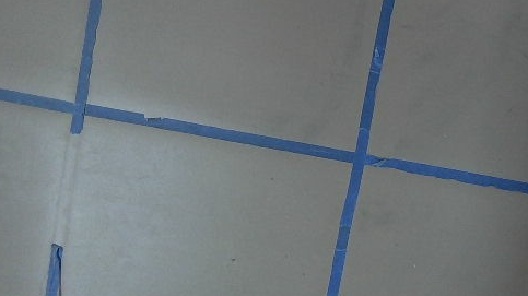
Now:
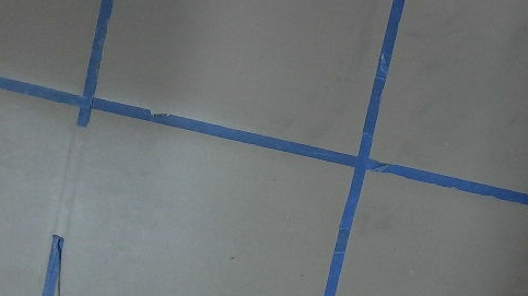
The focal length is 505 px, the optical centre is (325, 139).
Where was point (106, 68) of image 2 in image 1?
[97, 73]
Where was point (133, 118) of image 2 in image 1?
[127, 123]
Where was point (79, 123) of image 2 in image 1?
[72, 131]
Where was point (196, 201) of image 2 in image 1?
[194, 204]
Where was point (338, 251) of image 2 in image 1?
[339, 249]
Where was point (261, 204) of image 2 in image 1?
[260, 205]
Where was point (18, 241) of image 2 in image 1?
[17, 252]
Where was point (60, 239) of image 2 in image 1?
[59, 248]
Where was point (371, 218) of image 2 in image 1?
[371, 214]
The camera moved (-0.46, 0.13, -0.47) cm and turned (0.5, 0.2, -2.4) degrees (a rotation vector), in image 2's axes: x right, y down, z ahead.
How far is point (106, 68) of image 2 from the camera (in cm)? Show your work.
Match in image 1: (97, 73)
Lens distortion: small
Corrected for the turn = (97, 73) rotated by (-0.5, -0.2, 2.4) degrees = (98, 68)
Parallax in x = 98 − 106 = -8 px, too small to triangulate
Depth by eye ≈ 43.6 cm
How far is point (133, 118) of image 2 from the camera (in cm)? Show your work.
Match in image 1: (127, 123)
Lens distortion: small
Corrected for the turn = (127, 123) rotated by (-0.5, -0.2, 2.4) degrees = (126, 119)
Parallax in x = 126 − 133 = -7 px, too small to triangulate
Depth by eye ≈ 44.1 cm
